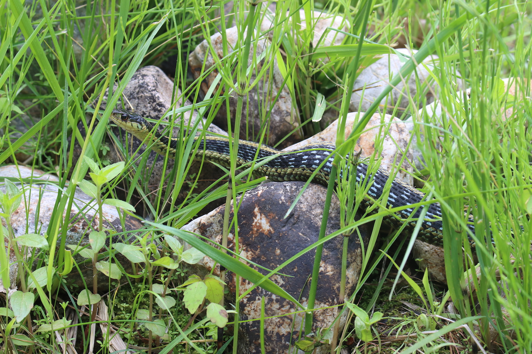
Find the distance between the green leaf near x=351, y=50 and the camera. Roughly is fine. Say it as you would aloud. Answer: four hundred ninety-six millimetres
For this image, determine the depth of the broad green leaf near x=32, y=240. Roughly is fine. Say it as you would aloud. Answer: three hundred eighty-four millimetres
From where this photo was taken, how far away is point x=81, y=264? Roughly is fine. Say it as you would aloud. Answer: four hundred seventy-four millimetres
